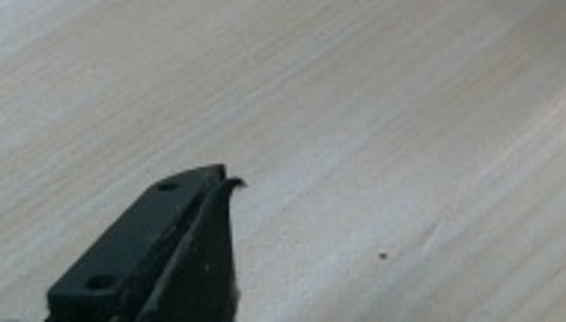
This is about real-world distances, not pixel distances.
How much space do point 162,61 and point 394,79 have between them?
0.063 m

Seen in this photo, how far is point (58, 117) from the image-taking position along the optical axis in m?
0.175

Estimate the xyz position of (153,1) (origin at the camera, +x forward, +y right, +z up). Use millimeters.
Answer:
(191, -35, 45)

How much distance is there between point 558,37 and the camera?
178mm

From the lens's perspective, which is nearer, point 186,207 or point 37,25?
point 186,207

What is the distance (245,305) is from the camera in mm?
149

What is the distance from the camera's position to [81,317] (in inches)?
2.77

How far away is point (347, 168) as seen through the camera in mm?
163

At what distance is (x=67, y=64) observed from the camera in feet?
0.598

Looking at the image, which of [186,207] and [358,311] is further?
[358,311]

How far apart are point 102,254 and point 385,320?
0.276ft

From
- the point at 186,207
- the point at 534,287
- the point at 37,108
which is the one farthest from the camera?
the point at 37,108

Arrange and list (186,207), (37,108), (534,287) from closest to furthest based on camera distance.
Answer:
(186,207) → (534,287) → (37,108)

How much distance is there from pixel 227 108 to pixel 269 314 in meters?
0.055

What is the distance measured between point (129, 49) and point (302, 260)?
0.077 m

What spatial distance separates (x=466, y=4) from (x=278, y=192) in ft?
0.264

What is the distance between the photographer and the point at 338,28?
18.4 cm

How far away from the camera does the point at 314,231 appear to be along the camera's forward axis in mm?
156

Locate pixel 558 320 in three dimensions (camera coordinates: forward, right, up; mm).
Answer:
(142, 64, -37)

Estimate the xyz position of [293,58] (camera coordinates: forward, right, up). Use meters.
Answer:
(0.180, 0.004, 0.028)

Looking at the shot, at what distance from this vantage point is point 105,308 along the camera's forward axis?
6.9 cm

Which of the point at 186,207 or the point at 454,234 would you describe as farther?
the point at 454,234

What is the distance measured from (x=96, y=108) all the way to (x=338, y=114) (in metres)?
0.062
